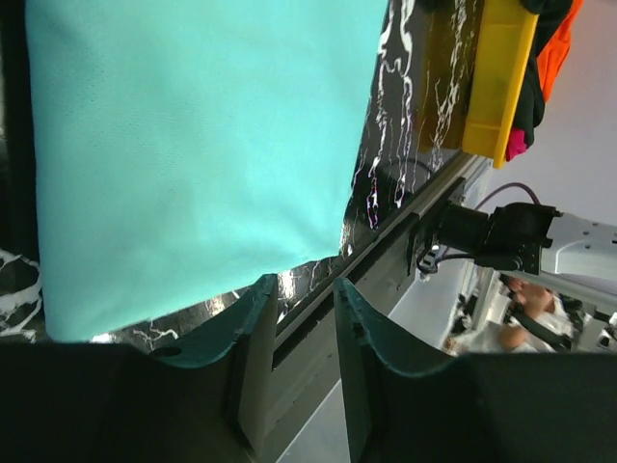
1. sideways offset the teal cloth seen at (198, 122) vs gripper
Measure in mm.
left by 44mm
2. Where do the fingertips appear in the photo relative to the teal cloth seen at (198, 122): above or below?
below
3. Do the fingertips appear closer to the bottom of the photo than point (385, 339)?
no
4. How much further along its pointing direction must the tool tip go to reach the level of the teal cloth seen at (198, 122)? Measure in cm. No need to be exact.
5cm
